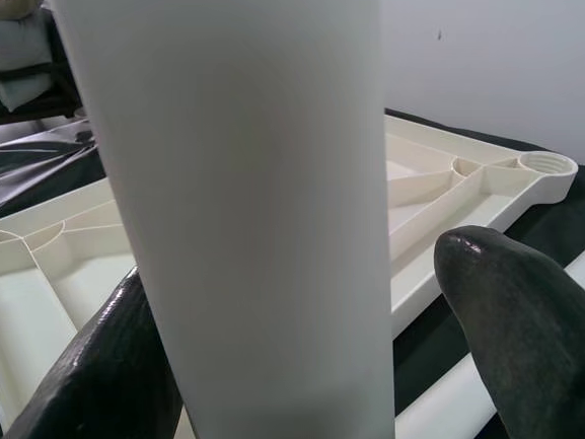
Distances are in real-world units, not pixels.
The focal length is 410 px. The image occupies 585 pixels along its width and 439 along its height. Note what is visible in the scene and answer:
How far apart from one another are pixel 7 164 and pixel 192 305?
26.00 inches

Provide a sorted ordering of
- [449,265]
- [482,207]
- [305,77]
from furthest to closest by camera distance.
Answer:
[482,207] → [449,265] → [305,77]

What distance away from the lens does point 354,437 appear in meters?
0.066

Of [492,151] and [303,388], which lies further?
[492,151]

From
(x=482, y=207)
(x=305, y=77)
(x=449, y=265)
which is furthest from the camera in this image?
(x=482, y=207)

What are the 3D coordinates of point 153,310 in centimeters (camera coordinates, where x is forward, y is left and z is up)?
(6.5, 2.2, -1.4)

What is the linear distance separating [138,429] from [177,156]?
0.042 metres

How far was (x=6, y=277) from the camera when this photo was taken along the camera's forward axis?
1.170 feet

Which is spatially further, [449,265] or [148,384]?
[449,265]

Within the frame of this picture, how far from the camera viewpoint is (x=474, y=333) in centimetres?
8.3

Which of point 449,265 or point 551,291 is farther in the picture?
point 449,265

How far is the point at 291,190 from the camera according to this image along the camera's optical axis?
0.169ft

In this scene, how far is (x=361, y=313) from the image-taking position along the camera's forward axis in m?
0.061

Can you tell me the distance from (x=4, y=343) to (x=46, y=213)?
0.169 metres

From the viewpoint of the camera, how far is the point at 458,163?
1.527 ft

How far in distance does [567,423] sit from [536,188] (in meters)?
0.404

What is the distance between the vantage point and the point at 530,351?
0.066 metres

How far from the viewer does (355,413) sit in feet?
0.211

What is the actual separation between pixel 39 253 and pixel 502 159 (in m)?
0.477

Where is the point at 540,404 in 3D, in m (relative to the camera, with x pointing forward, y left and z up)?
(0.064, -0.039, -0.029)

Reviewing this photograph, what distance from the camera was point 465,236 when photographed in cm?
8.8

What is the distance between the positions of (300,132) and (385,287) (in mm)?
30

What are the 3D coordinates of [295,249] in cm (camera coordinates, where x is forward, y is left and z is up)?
(5.4, 0.0, -0.4)
